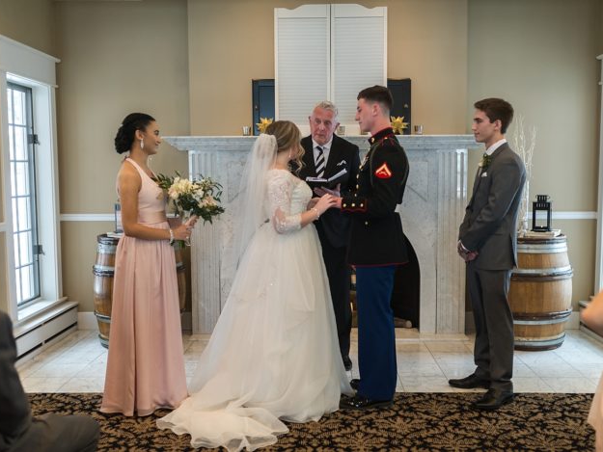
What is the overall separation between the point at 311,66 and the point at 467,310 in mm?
2638

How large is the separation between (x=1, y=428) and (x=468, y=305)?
4.57 meters

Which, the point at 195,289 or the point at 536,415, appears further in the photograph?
the point at 195,289

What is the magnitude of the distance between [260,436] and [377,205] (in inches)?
55.0

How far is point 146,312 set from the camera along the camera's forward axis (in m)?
3.60

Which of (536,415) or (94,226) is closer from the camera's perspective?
(536,415)

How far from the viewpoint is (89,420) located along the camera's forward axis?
2.18 m

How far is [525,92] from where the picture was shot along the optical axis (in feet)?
18.1

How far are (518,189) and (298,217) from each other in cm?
137

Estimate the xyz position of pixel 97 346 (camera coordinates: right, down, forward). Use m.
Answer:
(-1.73, 1.02, 5.22)

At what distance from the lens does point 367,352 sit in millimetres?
3614

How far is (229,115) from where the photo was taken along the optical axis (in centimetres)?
552

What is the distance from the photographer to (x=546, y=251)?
15.6 feet

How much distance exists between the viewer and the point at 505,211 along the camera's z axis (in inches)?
145

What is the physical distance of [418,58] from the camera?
5396 mm

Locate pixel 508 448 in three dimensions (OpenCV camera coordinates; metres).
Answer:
(1.07, 1.15, 3.15)

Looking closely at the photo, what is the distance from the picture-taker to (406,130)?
210 inches

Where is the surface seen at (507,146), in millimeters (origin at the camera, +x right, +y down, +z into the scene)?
(1264, -486, 3750)

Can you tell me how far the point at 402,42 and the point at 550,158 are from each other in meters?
1.71

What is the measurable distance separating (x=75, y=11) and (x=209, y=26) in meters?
1.26

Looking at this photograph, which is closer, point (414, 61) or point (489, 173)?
point (489, 173)
